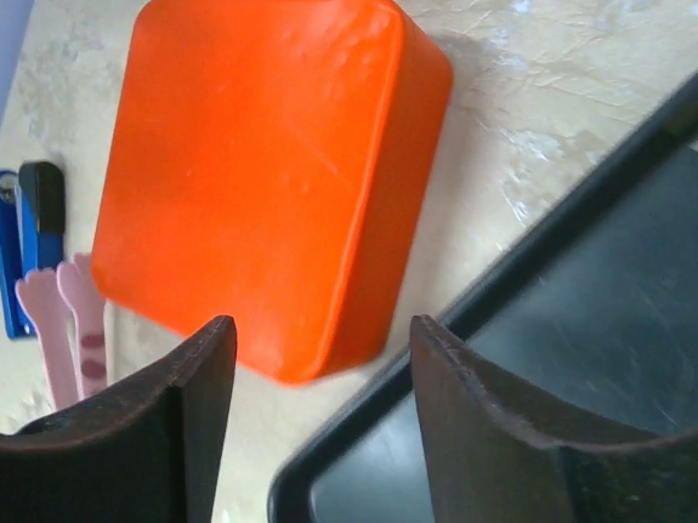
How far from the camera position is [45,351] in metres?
0.404

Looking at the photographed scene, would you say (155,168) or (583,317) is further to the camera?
(155,168)

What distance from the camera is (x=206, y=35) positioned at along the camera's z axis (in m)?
0.281

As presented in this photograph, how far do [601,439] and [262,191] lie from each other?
0.218 meters

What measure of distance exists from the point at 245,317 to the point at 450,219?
0.118 m

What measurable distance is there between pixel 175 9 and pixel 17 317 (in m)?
0.294

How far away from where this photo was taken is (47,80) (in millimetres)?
468

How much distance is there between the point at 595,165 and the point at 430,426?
0.155 metres

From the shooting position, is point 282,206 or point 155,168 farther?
point 155,168

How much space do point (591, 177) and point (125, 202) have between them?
25.0 centimetres

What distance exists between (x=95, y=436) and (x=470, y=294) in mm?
203

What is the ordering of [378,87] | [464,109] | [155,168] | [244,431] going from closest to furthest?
[378,87], [464,109], [155,168], [244,431]

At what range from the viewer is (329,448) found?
297 millimetres

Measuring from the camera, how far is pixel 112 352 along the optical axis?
41.3cm

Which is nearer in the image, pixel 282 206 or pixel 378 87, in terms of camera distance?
pixel 378 87

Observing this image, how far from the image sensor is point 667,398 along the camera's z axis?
0.752ft

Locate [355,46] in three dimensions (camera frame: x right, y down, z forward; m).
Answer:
(0.002, -0.096, 0.236)

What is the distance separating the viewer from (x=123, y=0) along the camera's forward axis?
0.418m

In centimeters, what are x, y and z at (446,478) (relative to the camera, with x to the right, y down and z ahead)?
(1.9, 4.3, 10.5)

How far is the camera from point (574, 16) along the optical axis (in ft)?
0.828

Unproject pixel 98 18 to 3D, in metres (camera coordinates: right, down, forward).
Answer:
(-0.210, -0.203, 0.433)

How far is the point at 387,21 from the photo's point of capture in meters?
0.228

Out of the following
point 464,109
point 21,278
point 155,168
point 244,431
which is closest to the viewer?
point 464,109
